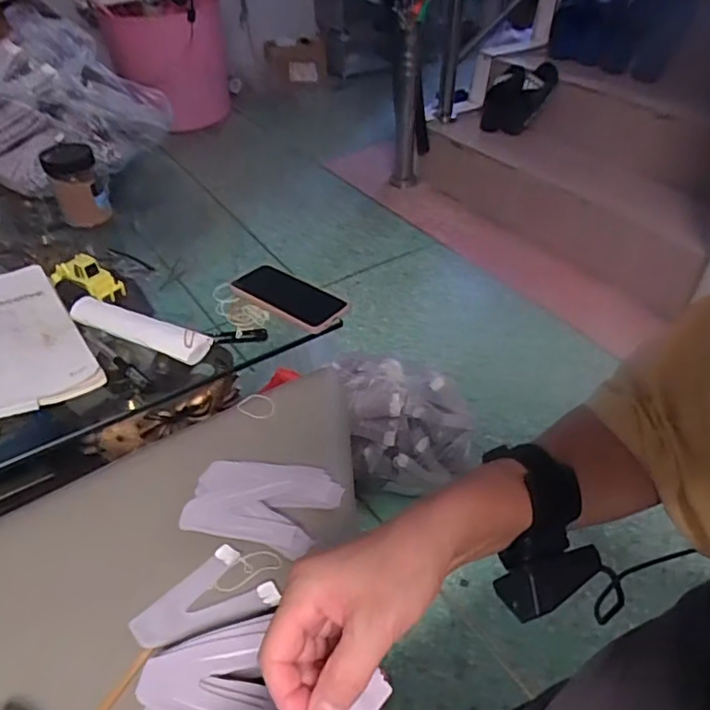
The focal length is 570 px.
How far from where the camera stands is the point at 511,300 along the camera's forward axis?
63.08 inches

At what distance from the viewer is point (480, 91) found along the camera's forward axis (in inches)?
95.86

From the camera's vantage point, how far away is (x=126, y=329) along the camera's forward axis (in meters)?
0.705

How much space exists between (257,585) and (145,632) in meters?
0.100

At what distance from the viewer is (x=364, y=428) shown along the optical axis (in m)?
0.945

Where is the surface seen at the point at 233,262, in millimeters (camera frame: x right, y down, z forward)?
(-348, -265, 1675)

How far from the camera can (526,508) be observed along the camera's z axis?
0.332 m

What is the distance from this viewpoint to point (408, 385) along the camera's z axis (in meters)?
0.964

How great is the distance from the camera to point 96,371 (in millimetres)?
658

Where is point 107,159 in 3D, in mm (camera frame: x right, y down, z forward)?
(-436, -343, 1035)

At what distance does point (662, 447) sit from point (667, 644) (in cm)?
19.9

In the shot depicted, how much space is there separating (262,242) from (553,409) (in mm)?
986

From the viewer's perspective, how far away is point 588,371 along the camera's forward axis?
1.327 m

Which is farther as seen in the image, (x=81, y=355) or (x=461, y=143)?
(x=461, y=143)

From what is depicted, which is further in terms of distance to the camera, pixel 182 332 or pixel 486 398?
pixel 486 398

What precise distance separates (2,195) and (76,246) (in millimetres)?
153

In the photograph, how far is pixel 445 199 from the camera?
6.826ft

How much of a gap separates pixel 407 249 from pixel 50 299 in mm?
1198

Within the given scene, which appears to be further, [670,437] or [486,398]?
[486,398]

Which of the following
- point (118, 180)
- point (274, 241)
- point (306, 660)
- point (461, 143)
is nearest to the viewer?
point (306, 660)

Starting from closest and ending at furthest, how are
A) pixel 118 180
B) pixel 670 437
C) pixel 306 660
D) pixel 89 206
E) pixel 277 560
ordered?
pixel 306 660 < pixel 670 437 < pixel 277 560 < pixel 89 206 < pixel 118 180

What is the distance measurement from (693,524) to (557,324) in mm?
1198

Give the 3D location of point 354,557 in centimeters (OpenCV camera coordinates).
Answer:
(0.0, 10.3, 28.9)
